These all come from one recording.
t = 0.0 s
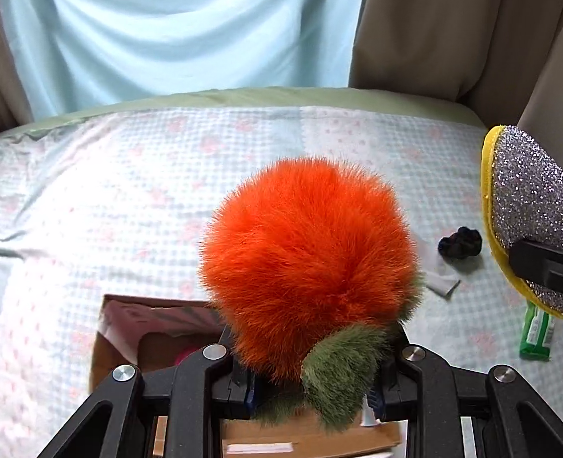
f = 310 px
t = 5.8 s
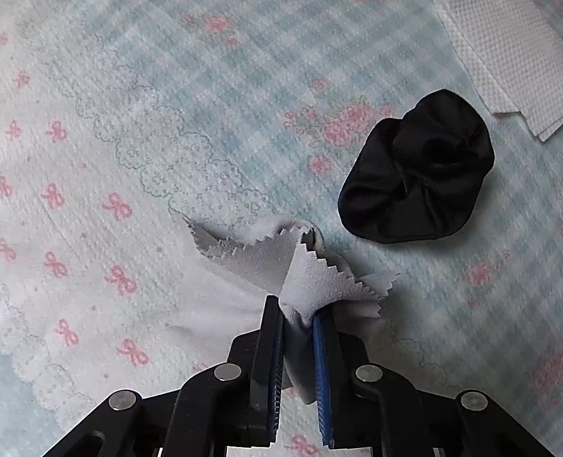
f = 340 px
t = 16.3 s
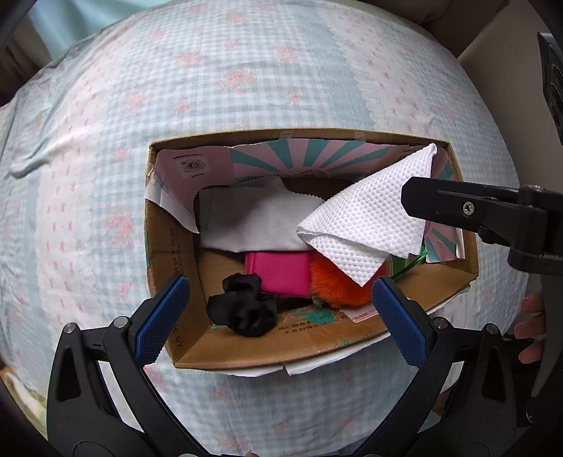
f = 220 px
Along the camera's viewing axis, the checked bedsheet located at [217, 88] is 26.1 centimeters out.
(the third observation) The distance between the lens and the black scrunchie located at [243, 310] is 15.4 centimeters.
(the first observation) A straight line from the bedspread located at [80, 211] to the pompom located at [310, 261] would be 63.9 centimeters long.
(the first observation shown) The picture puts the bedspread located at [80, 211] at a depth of 54.5 centimeters.
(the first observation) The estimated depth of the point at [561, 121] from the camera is 52.7 centimeters.
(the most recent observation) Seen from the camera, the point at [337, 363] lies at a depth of 20.0 centimeters.
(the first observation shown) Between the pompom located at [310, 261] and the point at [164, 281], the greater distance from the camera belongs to the point at [164, 281].
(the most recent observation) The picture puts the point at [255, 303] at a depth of 15.8 centimeters.
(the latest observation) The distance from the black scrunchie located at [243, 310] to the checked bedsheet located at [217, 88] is 28.5 centimeters.
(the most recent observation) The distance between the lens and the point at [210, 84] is 26.1 centimeters.
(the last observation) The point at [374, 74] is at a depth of 31.0 centimeters.
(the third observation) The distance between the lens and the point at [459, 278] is 17.6 centimeters.
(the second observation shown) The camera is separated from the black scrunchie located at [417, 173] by 11.9 centimeters.
